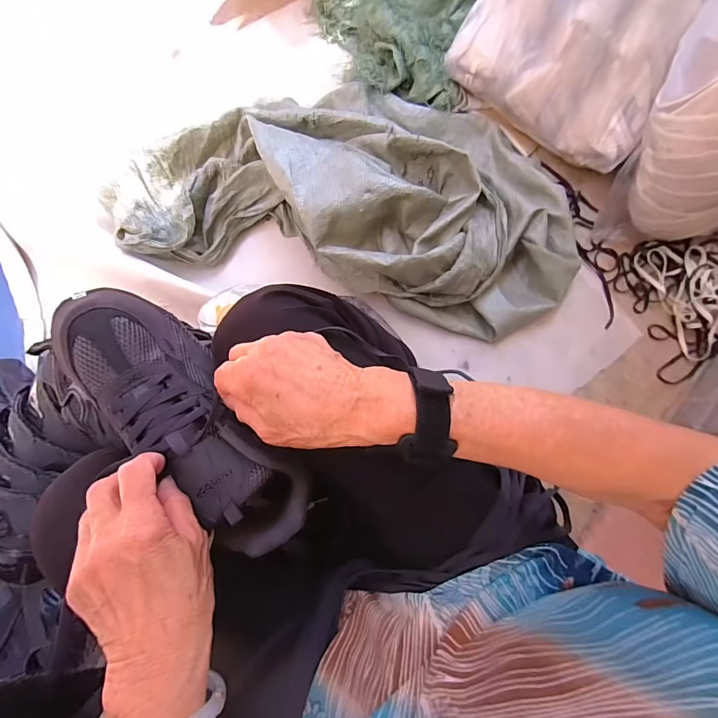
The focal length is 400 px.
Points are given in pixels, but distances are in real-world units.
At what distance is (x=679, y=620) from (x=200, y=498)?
0.30 m

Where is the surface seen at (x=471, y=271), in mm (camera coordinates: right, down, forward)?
(196, -154, 703)

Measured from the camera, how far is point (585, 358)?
0.80m

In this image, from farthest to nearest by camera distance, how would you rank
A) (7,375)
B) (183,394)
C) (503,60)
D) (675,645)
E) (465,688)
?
1. (503,60)
2. (7,375)
3. (183,394)
4. (465,688)
5. (675,645)

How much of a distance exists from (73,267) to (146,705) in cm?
81.5

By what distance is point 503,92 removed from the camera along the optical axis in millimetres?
789

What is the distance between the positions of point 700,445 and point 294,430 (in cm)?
22.9

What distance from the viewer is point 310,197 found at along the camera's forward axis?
652mm

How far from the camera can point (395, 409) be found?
234 millimetres

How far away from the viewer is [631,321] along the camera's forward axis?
819 mm

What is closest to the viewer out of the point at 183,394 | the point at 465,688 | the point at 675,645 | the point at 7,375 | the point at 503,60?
the point at 675,645

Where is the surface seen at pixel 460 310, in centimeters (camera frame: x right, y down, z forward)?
(19.7, -9.6, 78.8)

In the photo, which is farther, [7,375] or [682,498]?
[7,375]

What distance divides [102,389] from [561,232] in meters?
0.82

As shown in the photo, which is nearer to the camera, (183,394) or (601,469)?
(601,469)

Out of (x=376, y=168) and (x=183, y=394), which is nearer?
(x=183, y=394)

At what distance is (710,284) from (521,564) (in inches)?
31.94

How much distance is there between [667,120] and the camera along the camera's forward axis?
68.0cm

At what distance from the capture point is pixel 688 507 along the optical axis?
21.9 cm

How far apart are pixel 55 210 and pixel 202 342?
25.81 inches

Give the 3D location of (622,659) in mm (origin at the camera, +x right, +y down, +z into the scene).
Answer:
(143, 163, 222)

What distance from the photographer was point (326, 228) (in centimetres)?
66.7

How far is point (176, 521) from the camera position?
259 millimetres
